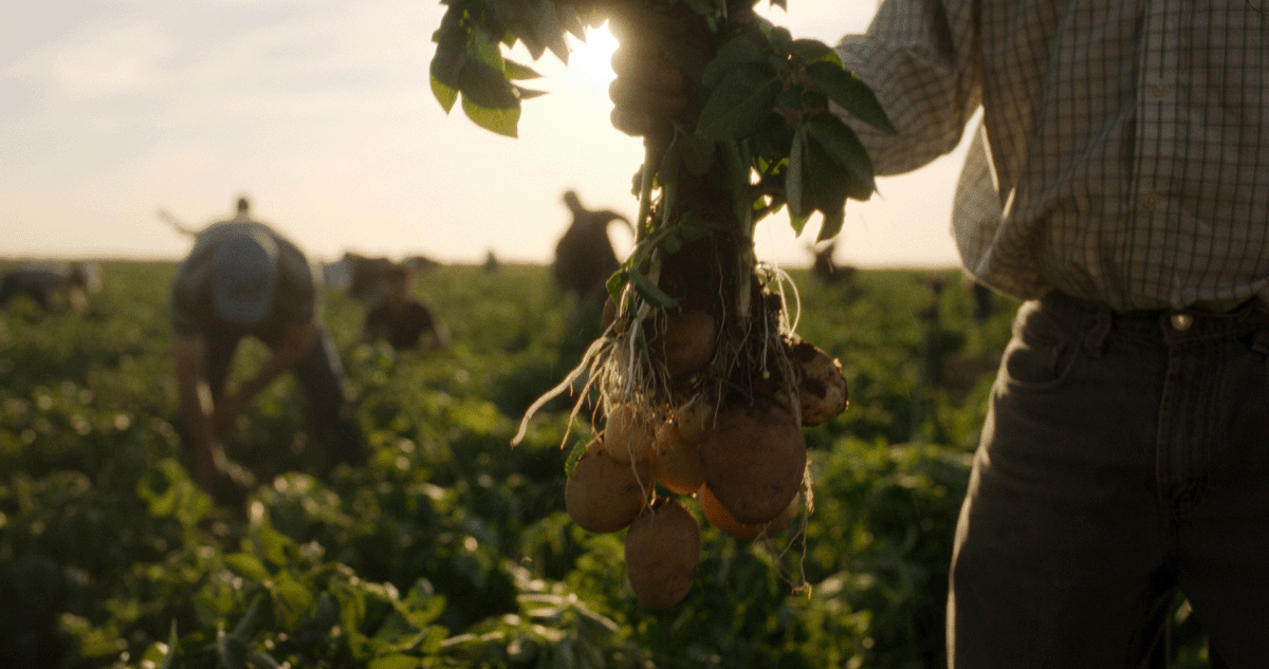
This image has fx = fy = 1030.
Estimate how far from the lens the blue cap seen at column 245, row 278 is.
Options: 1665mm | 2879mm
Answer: 2879mm
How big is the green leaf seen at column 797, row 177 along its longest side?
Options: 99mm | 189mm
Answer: 99mm
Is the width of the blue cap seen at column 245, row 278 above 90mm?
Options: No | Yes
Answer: Yes
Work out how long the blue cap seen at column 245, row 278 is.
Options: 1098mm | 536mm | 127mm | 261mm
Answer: 261mm
